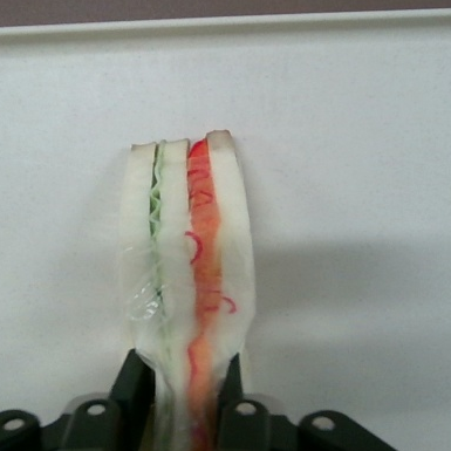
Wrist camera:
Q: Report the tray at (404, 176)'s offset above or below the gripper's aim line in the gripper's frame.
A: You'd move 6.8 cm up.
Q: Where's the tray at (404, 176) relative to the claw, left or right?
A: Confirmed: right.
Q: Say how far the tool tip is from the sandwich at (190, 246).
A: approx 4.8 cm
